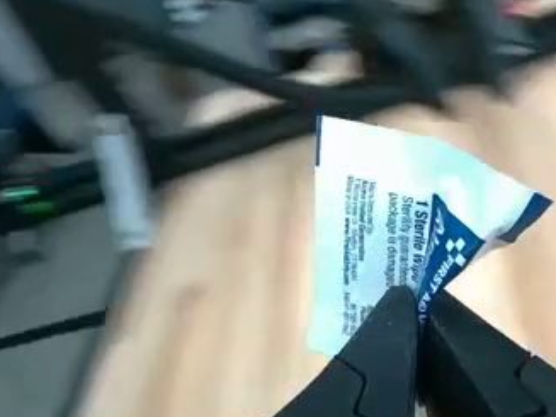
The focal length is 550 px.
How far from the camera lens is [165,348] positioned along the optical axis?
0.506 m

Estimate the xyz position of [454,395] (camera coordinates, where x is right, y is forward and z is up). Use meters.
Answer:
(0.025, 0.075, -0.026)

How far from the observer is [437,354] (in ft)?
0.269

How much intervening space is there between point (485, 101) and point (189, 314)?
35.7cm

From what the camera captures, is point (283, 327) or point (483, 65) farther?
point (283, 327)

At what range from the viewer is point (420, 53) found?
0.276 meters

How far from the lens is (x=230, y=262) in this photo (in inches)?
21.69

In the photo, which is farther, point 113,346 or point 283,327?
point 113,346

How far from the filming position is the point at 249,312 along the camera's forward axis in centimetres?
48.8

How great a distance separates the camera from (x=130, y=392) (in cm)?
48.6

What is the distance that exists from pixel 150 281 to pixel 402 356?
538mm

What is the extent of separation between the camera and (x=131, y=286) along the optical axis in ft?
1.964

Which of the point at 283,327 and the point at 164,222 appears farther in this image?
the point at 164,222

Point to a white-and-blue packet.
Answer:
(386, 242)

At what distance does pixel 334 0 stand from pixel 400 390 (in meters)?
0.261

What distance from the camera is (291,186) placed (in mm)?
596

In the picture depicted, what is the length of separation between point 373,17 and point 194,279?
34.4cm

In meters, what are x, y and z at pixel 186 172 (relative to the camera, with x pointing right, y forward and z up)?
(-0.110, 0.723, 0.044)
